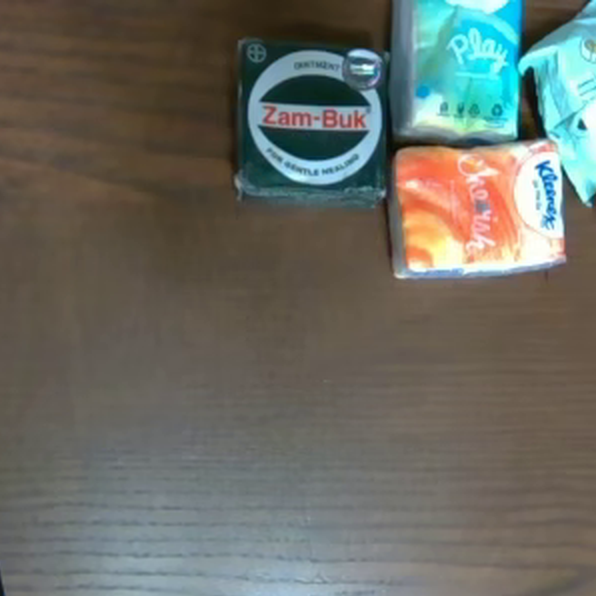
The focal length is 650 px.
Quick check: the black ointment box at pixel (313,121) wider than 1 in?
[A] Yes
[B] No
A
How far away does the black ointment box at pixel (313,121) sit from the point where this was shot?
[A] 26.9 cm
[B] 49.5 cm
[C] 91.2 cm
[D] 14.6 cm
A
